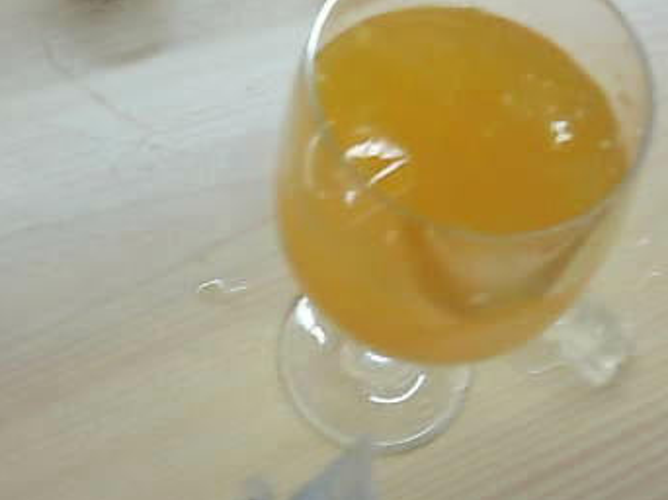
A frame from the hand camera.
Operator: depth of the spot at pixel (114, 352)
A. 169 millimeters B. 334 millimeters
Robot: B
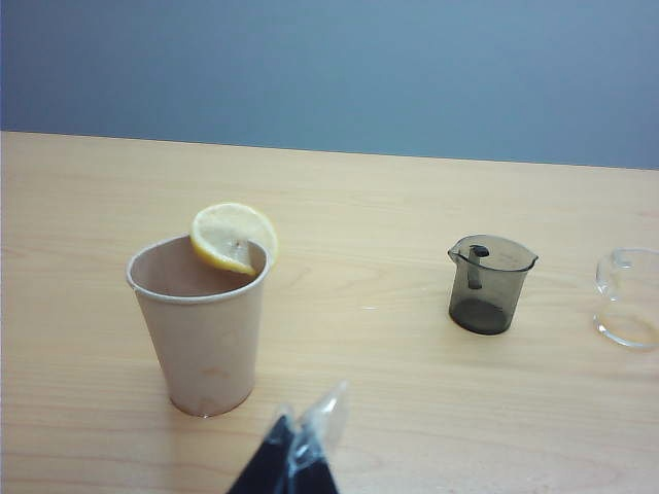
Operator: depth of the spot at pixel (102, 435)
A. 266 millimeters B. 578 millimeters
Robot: A
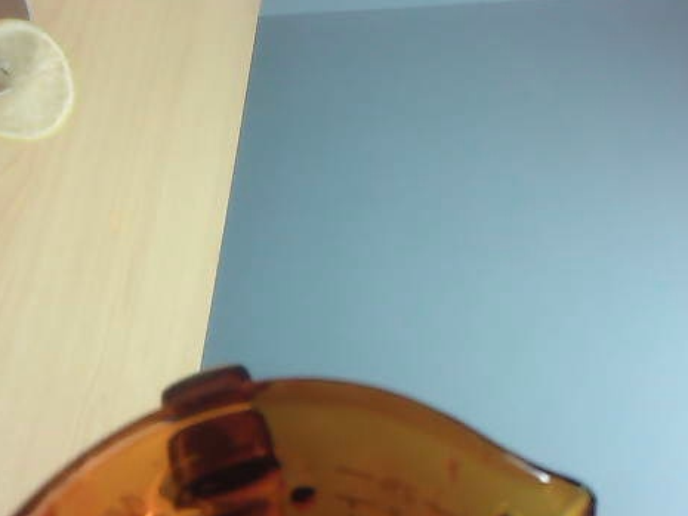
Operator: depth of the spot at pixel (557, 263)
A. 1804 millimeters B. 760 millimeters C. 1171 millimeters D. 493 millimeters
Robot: A
